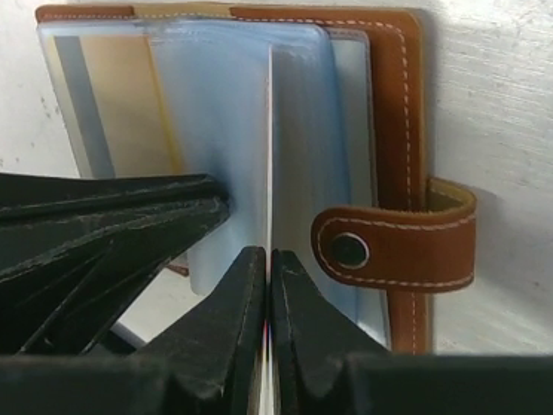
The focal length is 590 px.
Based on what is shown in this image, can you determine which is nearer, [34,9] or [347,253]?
[347,253]

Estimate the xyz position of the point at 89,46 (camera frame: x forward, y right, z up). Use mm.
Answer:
(207, -66, 57)

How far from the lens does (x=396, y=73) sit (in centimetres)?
13.6

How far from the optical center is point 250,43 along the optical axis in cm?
16.0

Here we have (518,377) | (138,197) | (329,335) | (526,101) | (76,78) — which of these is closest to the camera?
(518,377)

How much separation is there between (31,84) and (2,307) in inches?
5.34

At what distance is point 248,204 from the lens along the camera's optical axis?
0.629 feet

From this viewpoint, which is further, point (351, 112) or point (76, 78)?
point (76, 78)

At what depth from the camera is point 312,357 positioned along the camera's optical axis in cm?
8.0

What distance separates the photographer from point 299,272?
125mm

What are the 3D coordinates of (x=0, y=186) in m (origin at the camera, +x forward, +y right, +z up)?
(0.164, -0.077, 0.006)

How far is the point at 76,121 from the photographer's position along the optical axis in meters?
0.231

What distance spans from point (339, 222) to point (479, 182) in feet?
0.119

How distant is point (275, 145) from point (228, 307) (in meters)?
0.079

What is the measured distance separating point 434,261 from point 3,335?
0.127 meters

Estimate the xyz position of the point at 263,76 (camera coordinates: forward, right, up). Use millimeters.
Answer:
(163, -3, 37)

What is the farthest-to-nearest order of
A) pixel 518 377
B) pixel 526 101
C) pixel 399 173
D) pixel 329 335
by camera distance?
pixel 399 173
pixel 526 101
pixel 329 335
pixel 518 377

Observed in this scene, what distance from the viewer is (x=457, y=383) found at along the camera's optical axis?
0.033m

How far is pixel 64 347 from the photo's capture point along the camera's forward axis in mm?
194

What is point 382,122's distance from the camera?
14.5 cm

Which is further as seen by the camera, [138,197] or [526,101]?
[138,197]

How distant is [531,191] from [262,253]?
64 millimetres

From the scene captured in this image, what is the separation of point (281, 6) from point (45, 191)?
0.085m
